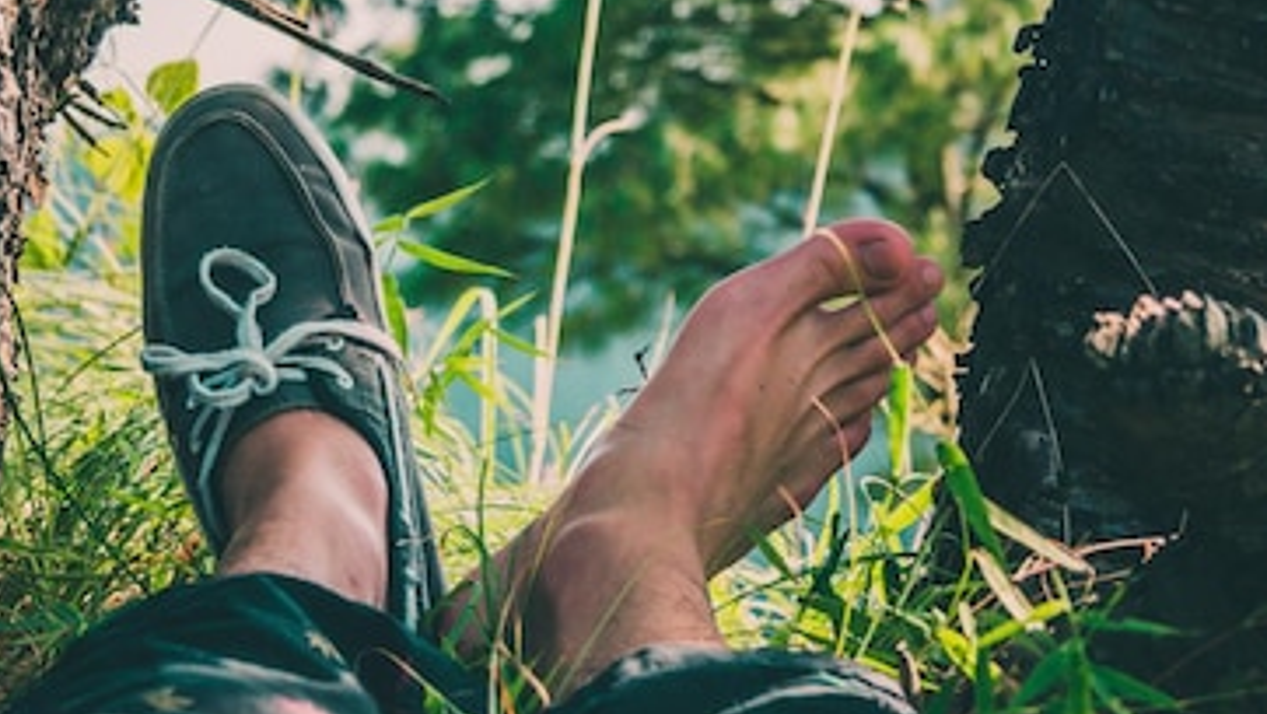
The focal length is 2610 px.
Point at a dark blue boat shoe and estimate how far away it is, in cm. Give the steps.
Position in the image: (271, 313)
Opposite edges: (194, 103), (404, 621)
Size in pixels = √((404 − 194)² + (621 − 103)²) = 559 px
Real size ≈ 26.3 cm
Distance = focal length × real size / size in pixels = 2610 × 26.3 / 559 = 122.8 cm
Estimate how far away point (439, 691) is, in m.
0.902
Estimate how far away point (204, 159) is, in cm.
127.2
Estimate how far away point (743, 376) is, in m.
1.120
